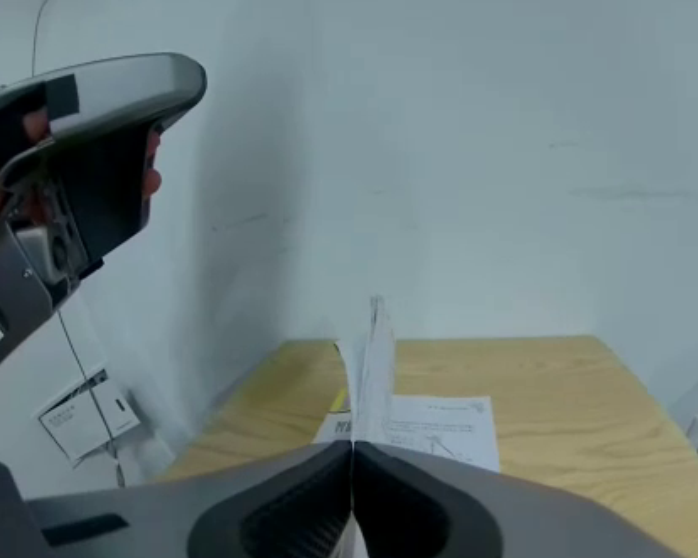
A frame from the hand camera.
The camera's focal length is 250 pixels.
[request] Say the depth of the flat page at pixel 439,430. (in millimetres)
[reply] It's about 229 mm away.
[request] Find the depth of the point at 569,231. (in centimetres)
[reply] Roughly 32.2 cm from the viewpoint.
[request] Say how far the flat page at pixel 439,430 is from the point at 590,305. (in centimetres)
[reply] That's roughly 35.5 cm.
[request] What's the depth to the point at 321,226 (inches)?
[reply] I'd say 17.0 in.
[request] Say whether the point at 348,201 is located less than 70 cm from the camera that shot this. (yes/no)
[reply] yes
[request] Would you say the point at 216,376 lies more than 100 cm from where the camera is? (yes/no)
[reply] no
